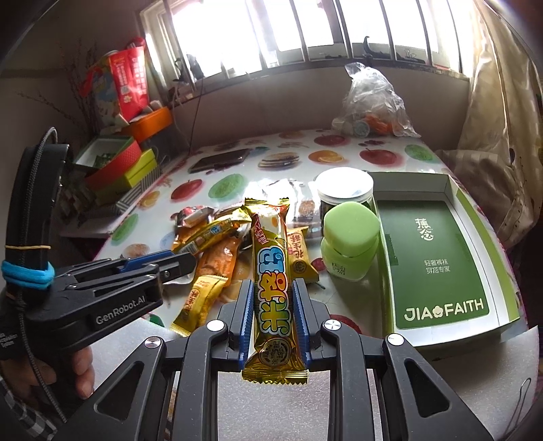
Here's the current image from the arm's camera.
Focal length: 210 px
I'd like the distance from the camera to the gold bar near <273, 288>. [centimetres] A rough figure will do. 11 cm.
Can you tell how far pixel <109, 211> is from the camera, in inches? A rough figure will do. I'd estimate 20 in.
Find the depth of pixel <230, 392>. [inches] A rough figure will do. The depth is 5 in.
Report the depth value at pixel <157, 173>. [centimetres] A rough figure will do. It's about 62 cm away.
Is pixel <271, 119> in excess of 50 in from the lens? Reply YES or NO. NO
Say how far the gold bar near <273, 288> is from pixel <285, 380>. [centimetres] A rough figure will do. That's roughly 5 cm.
